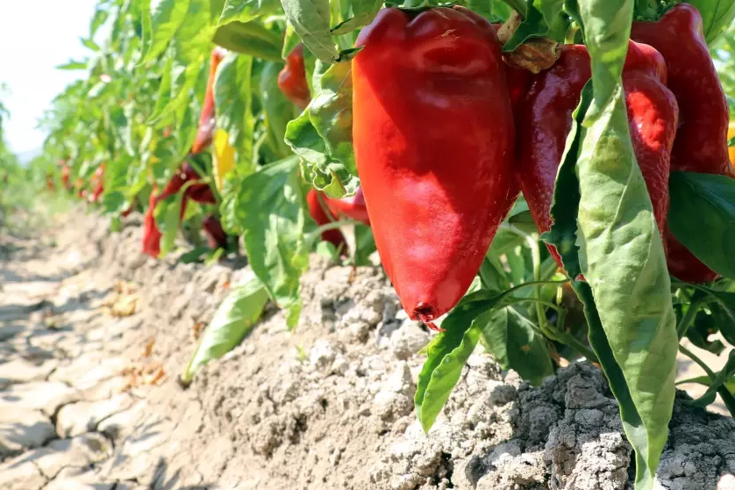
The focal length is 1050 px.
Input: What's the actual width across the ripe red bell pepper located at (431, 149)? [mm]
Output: Around 63 millimetres across.
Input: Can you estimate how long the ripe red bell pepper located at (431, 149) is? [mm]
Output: Best guess, 126 millimetres.
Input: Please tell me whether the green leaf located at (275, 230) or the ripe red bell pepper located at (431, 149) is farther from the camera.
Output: Looks like the green leaf.
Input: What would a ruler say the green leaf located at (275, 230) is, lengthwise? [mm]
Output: Probably 98 millimetres.
